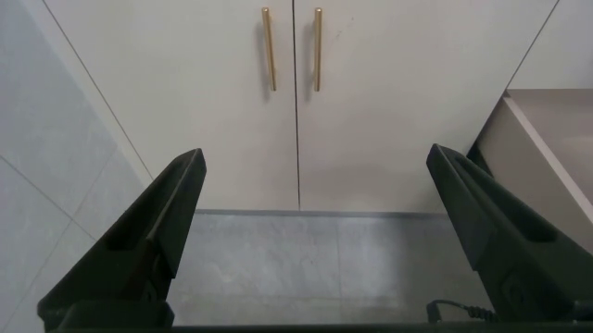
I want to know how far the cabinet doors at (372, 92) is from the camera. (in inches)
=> About 23.0 inches.
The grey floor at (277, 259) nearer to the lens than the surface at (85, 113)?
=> no
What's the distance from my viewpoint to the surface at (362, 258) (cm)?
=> The depth is 90.6 centimeters.
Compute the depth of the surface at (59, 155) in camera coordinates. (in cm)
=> Roughly 55.8 centimeters.
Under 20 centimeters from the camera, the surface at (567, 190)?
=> no
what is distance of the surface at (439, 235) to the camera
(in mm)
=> Somewhere near 959 millimeters.
